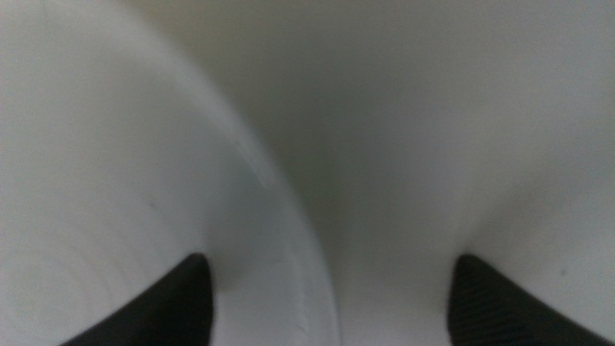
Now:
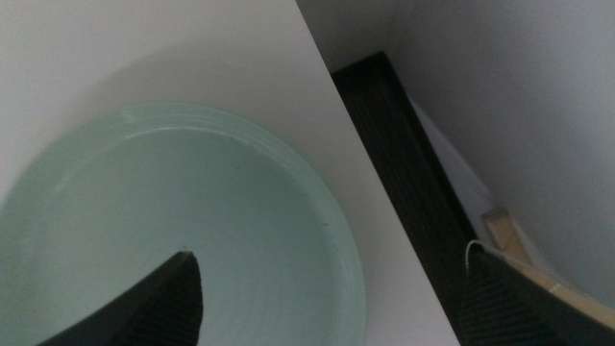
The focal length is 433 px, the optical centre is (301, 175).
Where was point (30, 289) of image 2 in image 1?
out of view
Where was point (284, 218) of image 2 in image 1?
out of view
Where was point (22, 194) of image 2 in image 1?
out of view
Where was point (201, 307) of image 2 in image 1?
on the gripper
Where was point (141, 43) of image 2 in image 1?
out of view
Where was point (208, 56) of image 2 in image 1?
out of view
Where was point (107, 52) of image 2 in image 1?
out of view
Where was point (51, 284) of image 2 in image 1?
out of view
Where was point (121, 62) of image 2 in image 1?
out of view
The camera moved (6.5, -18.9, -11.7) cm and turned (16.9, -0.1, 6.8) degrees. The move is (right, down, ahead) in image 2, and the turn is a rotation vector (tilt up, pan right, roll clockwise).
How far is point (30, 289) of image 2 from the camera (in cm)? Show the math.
Match in image 1: out of view, so can't triangulate
Estimated depth ≈ 22.7 cm
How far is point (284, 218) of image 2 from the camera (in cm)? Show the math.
Match in image 1: out of view, so can't triangulate
Estimated depth ≈ 21.6 cm
